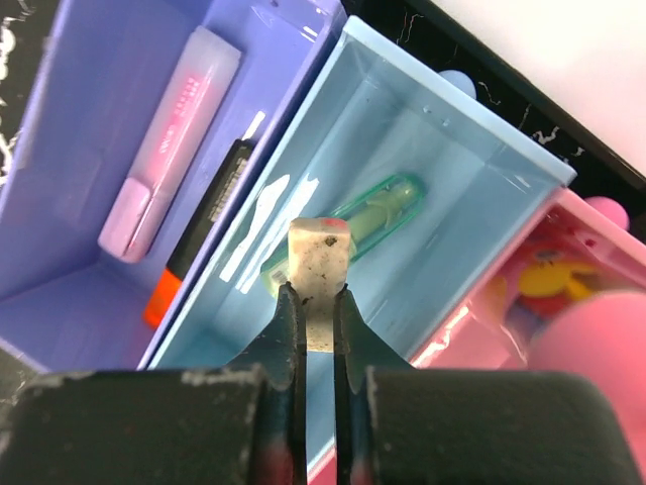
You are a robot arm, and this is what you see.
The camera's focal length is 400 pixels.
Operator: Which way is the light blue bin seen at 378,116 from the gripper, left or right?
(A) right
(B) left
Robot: A
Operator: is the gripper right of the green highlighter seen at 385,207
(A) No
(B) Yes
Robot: A
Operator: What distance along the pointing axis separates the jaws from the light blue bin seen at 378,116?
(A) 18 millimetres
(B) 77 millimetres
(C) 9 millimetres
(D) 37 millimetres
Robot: B
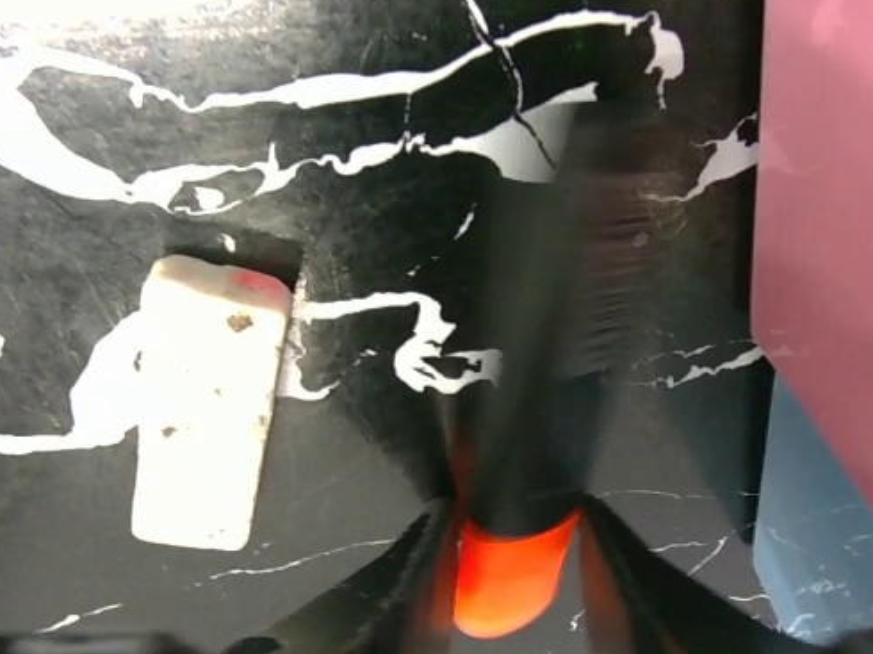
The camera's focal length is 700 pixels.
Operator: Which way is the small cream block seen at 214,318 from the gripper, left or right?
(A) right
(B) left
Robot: B
